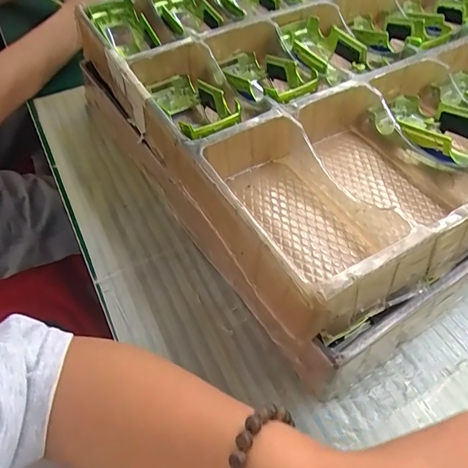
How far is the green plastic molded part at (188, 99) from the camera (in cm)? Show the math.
Endpoints: (148, 87), (241, 121)
Physical size ≈ 8.8 cm
Size in the image = sqrt((241 - 148)^2 + (121 - 87)^2) = 99 px
Focal length ≈ 410 px
Depth = focal length * physical size / size in the image = 410 * 8.8 / 99 = 36.4 cm
